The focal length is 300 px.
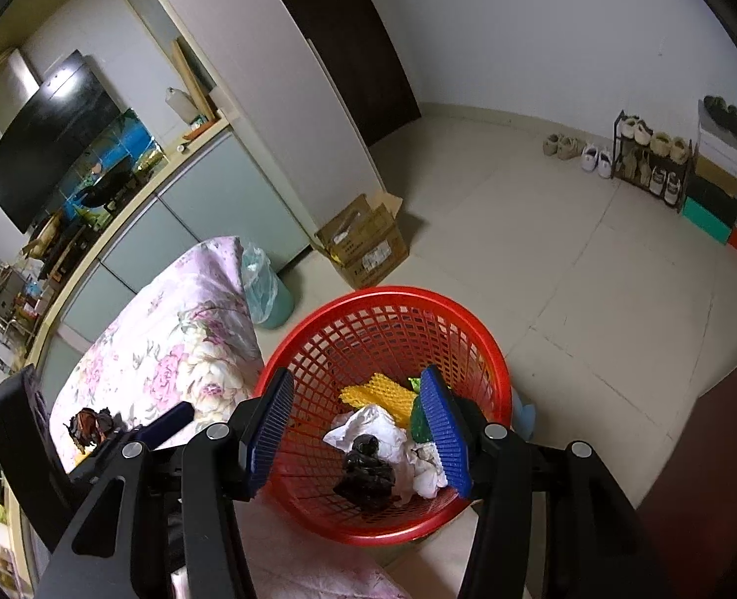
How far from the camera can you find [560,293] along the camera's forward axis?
2.823ft

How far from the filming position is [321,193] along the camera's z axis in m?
1.03

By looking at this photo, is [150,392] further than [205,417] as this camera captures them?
Yes

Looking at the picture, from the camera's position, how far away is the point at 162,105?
1.05 m

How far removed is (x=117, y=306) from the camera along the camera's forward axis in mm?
960

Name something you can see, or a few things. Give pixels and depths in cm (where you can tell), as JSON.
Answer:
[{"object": "black bag", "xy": [365, 474], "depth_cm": 22.2}, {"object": "green scrap", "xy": [420, 420]}, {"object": "brown cardboard box", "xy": [365, 245], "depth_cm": 105.4}, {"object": "dark brownish scrap", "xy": [89, 423]}]

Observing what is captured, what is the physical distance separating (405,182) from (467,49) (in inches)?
38.70

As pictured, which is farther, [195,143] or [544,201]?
[544,201]

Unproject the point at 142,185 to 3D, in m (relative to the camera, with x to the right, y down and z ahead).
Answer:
(-0.920, -0.472, 0.925)

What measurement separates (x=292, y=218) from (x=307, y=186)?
0.35 m

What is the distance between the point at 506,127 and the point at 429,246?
110.4 centimetres

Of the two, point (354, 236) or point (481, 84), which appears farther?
point (481, 84)

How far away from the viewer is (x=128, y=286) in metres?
0.97

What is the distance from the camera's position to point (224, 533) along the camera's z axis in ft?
0.14

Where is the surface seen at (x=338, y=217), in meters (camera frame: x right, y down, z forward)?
(-0.112, -0.305, 1.106)

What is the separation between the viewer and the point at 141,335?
14.43 inches

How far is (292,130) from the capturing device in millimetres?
839

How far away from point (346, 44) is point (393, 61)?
397mm
